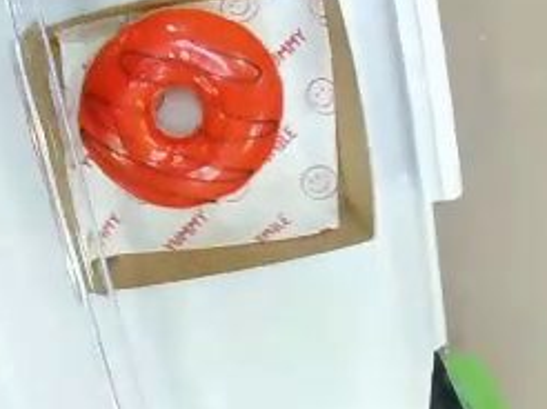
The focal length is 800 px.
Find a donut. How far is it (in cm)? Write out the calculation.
Position in the image: (183, 63)
Endpoints: (112, 177), (253, 36)
Apparent span = √((253 − 112)² + (177 − 36)²) = 199 px
True span ≈ 9.1 cm
Depth = focal length × true span / apparent span = 800 × 9.1 / 199 = 36.6 cm
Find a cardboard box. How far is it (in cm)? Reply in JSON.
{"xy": [150, 267], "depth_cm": 38.9}
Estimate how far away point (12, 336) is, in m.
0.427
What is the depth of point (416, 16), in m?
0.353
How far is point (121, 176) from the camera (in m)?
0.367
